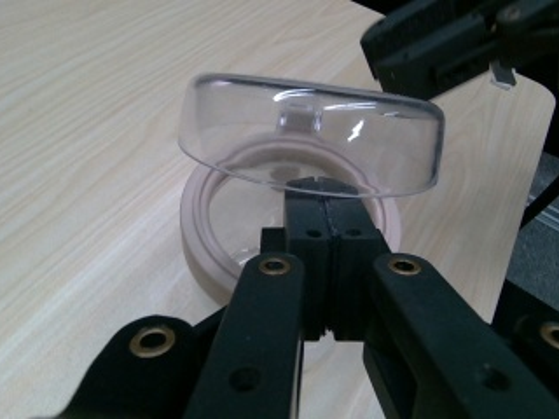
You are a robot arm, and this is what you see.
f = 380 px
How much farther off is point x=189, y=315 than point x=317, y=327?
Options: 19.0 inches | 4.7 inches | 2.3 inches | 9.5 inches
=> 4.7 inches
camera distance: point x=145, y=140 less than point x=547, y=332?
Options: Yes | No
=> No
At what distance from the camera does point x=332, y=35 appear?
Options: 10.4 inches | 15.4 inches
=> 15.4 inches
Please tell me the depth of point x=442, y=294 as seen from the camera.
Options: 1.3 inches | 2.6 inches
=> 2.6 inches
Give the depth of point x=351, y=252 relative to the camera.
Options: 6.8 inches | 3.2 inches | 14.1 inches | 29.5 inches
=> 3.2 inches
